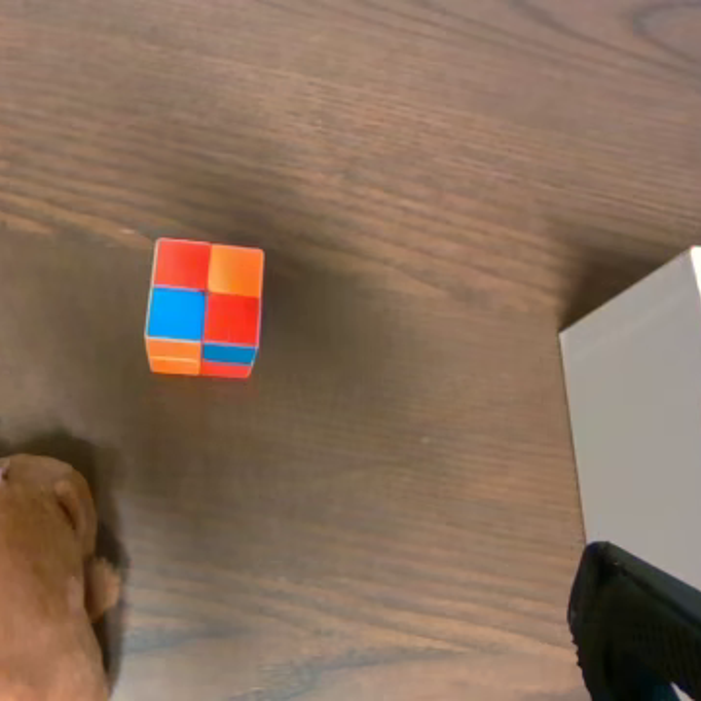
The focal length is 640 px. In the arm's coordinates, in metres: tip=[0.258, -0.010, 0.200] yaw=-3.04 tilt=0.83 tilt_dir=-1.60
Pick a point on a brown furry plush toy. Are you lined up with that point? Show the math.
Brown furry plush toy: at (14, 507)
Where the gripper would land if lowered straight down: (197, 585)
Offset right in the picture ≈ -0.069 m
Offset up in the picture ≈ 0.024 m
Picture right, in the arm's axes = (cos(yaw), sin(yaw)) = (cos(-3.04), sin(-3.04)) = (-0.995, -0.101)
Picture up, in the arm's axes = (-sin(yaw), cos(yaw)) = (0.101, -0.995)
Move = offset right × picture right + offset up × picture up = -0.069 × (-0.995, -0.101) + 0.024 × (0.101, -0.995) = (0.071, -0.017) m
Goal = tip + move = (0.258, -0.010) + (0.071, -0.017) = (0.329, -0.027) m
Distance to move = √(0.071² + (-0.017)²) = 0.073 m
Lined up (within 0.02 m)? 0.073 ≥ 0.02, so no
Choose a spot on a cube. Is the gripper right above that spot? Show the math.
Cube: at (205, 302)
Where the gripper would land if lowered straight down: (197, 585)
Offset right in the picture ≈ -0.004 m
Offset up in the picture ≈ 0.117 m
Picture right, in the arm's axes = (cos(yaw), sin(yaw)) = (cos(-3.04), sin(-3.04)) = (-0.995, -0.101)
Picture up, in the arm's axes = (-sin(yaw), cos(yaw)) = (0.101, -0.995)
Move = offset right × picture right + offset up × picture up = -0.004 × (-0.995, -0.101) + 0.117 × (0.101, -0.995) = (0.016, -0.116) m
Goal = tip + move = (0.258, -0.010) + (0.016, -0.116) = (0.274, -0.126) m
Distance to move = √(0.016² + (-0.116)²) = 0.117 m
Lined up (within 0.02 m)? 0.117 ≥ 0.02, so no
